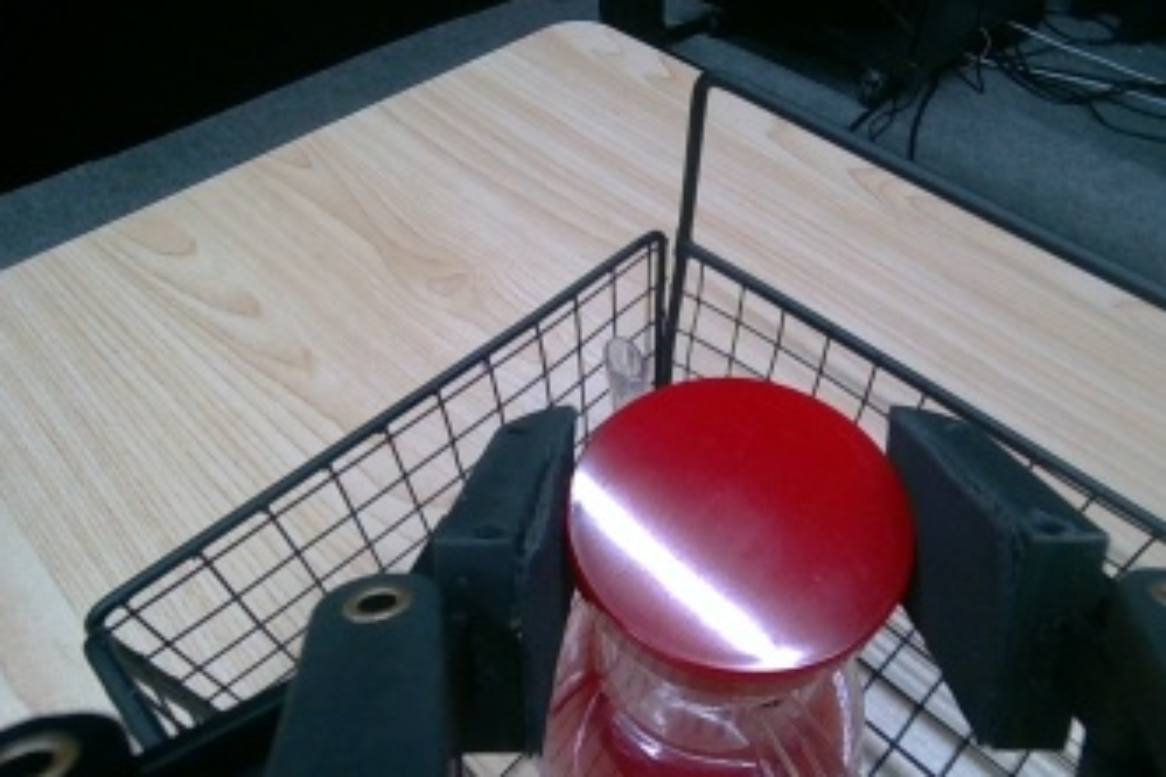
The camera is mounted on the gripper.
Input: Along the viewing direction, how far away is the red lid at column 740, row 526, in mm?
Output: 79 mm
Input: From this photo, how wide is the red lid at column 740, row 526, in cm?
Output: 3.6 cm
